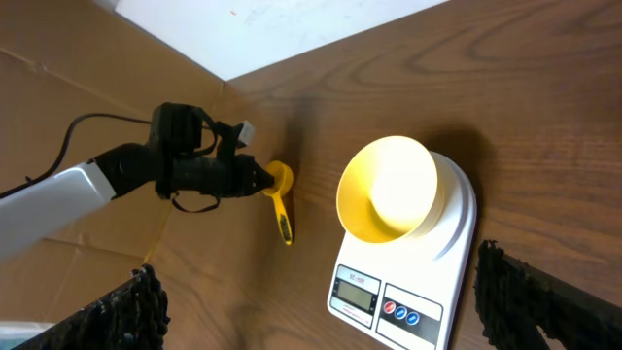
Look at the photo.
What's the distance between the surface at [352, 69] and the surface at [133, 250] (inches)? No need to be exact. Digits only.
31
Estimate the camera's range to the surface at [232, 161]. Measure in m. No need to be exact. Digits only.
0.51
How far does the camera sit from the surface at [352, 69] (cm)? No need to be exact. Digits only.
58
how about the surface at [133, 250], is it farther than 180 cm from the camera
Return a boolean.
false
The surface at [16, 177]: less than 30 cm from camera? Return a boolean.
false
